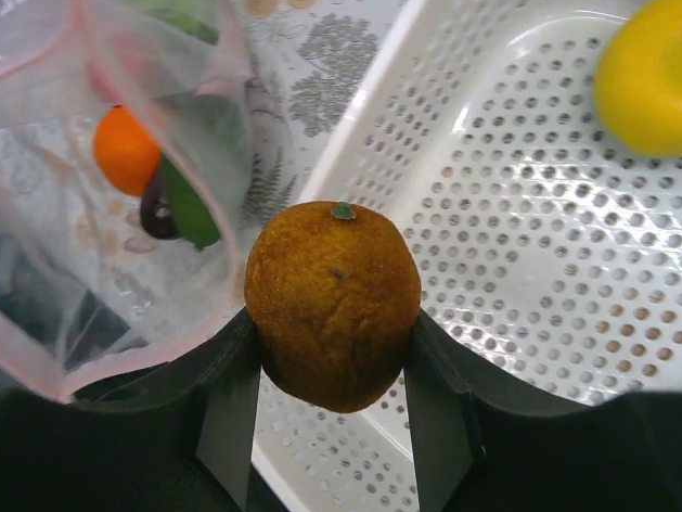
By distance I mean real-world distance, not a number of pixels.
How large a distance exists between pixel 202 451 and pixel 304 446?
0.225 metres

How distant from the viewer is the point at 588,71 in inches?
9.55

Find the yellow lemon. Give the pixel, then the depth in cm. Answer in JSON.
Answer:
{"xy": [643, 88], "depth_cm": 18.8}

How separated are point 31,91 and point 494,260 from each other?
245 millimetres

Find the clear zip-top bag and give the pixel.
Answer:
[112, 244]

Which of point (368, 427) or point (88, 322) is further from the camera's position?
point (88, 322)

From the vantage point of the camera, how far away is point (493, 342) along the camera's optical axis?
10.74 inches

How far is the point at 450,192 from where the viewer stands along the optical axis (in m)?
0.280

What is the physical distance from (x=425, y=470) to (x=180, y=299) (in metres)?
0.345

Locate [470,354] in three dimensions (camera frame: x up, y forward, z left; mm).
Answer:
(-23, 99, -30)

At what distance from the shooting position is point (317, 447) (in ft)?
0.920

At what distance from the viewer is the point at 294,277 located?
11.3cm

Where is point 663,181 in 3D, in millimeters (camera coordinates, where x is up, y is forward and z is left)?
(41, 232, -177)

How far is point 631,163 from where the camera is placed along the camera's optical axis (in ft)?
0.781

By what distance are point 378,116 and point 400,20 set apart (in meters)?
0.046

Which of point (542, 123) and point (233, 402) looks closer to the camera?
point (233, 402)

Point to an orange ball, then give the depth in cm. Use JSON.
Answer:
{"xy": [126, 150], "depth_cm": 31.2}

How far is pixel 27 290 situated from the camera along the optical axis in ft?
1.490

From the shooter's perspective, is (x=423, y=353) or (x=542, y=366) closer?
(x=423, y=353)

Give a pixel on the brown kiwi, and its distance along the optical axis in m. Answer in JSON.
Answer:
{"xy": [333, 305], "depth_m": 0.112}

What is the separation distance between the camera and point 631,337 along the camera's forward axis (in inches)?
9.40
